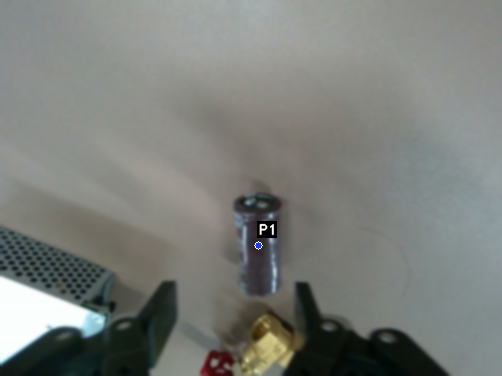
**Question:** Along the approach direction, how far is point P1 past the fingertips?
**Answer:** 0.8in

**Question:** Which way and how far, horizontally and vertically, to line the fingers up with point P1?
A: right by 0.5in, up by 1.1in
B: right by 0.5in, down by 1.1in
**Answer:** A

